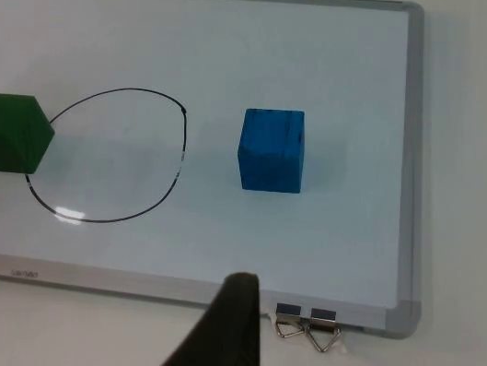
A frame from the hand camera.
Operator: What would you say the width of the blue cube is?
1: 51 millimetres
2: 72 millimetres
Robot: 1
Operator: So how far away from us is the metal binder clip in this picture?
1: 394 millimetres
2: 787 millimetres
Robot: 1
